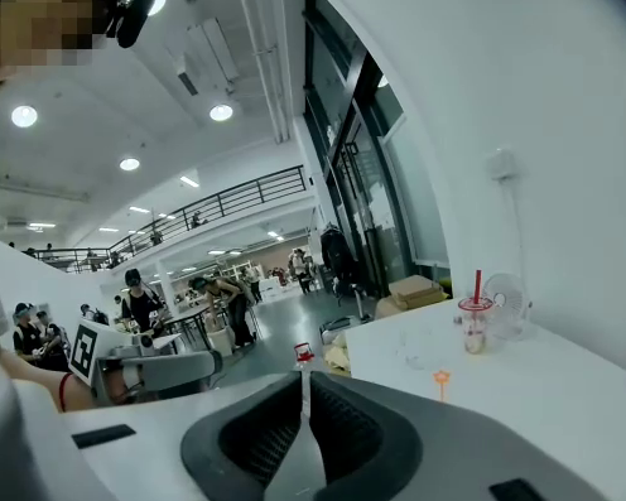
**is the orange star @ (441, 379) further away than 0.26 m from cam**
Yep.

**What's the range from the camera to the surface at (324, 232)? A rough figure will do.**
About 3.5 m.

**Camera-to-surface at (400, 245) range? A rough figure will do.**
About 1.8 m.

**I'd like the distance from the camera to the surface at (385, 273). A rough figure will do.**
About 2.6 m.

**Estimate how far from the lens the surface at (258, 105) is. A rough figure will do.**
About 4.1 m.

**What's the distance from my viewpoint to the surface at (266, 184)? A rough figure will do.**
About 5.0 m.

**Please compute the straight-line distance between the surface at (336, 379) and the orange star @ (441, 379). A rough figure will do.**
About 0.5 m.

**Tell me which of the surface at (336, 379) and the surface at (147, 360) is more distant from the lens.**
The surface at (147, 360).

